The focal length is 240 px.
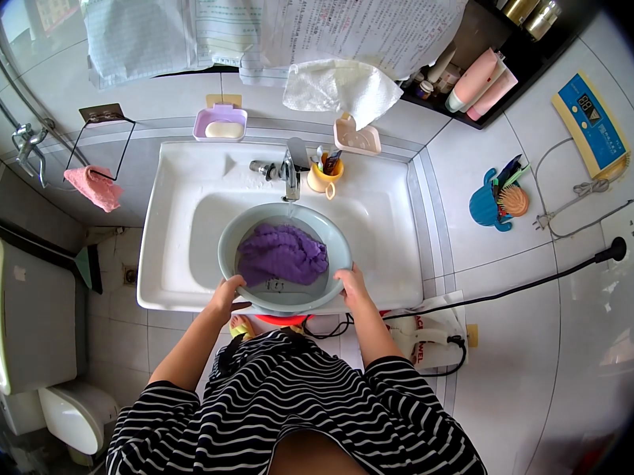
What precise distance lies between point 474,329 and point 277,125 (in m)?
0.719

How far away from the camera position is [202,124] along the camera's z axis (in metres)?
0.489

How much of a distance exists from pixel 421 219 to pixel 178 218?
72.1 centimetres

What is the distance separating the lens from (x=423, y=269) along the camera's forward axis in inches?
27.36

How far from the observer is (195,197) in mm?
620

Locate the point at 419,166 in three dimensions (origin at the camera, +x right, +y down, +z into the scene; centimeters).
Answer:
(33.3, -22.4, 71.3)

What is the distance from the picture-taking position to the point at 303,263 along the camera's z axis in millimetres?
648

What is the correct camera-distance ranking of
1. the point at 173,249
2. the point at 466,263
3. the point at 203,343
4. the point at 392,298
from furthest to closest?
the point at 392,298
the point at 173,249
the point at 466,263
the point at 203,343

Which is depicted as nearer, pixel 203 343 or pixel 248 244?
pixel 203 343

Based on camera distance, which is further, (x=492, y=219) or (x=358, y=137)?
(x=358, y=137)

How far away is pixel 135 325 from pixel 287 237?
3.721ft

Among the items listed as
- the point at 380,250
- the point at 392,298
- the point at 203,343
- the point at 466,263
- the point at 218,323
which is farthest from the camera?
the point at 380,250

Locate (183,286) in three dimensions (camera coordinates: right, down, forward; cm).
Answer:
(-34.4, 13.0, 55.3)

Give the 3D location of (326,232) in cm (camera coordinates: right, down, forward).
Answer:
(2.5, -1.2, 64.4)

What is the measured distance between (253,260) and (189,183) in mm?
298

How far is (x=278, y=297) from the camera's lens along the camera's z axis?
0.602 metres

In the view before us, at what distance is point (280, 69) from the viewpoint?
29.5 centimetres

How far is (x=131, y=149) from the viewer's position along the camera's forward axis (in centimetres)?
66.0

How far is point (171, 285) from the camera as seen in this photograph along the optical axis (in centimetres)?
54.5

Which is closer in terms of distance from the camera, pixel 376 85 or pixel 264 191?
pixel 376 85

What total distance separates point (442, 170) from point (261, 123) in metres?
0.515

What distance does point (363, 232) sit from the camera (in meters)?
0.744

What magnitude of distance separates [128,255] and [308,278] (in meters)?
1.276
